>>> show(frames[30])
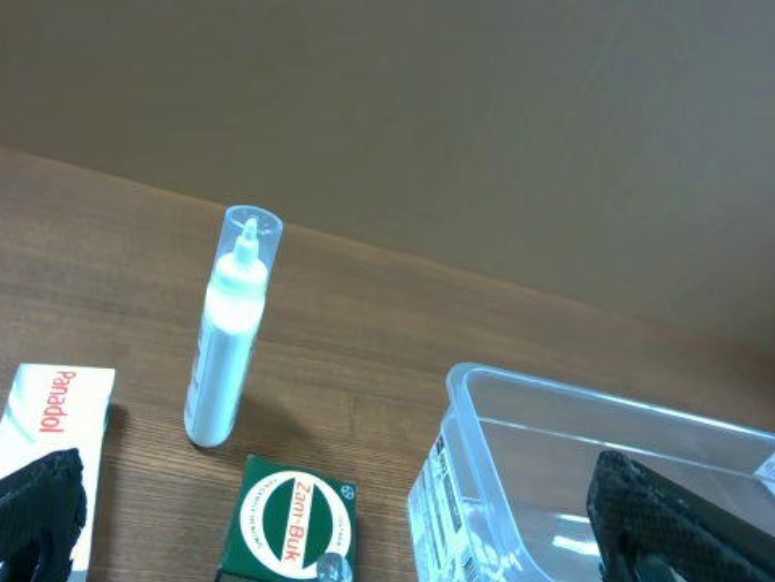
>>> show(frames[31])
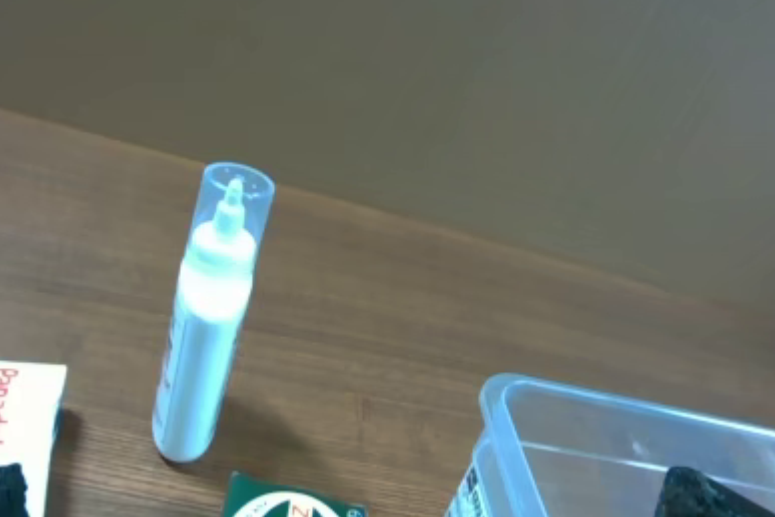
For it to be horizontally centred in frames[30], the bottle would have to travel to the right.
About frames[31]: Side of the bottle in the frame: left.
